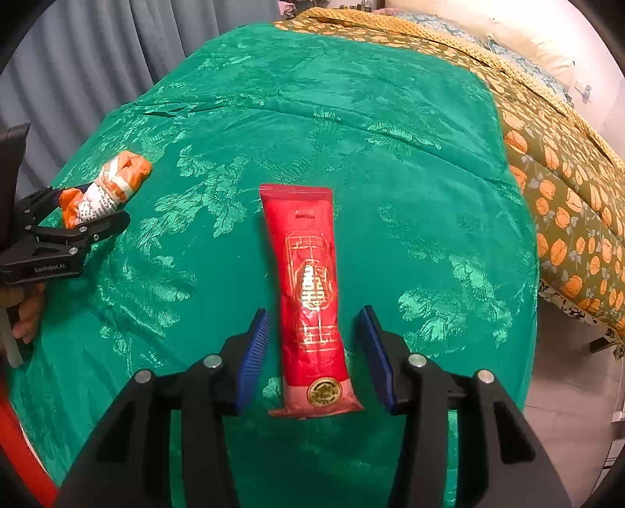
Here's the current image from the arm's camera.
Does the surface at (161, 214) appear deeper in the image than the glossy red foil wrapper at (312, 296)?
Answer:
yep
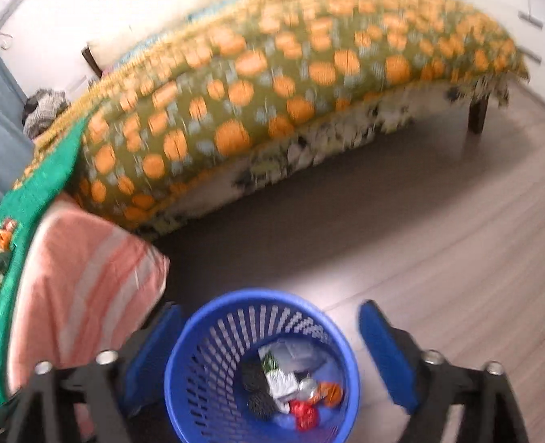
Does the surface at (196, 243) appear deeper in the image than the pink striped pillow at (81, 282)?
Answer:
yep
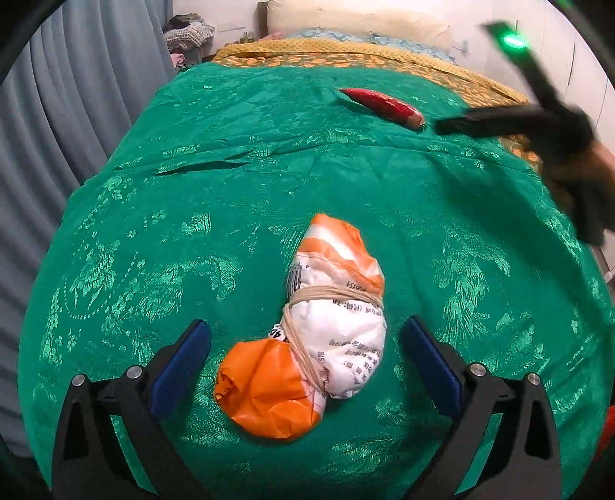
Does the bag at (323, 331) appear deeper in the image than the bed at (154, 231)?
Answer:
nope
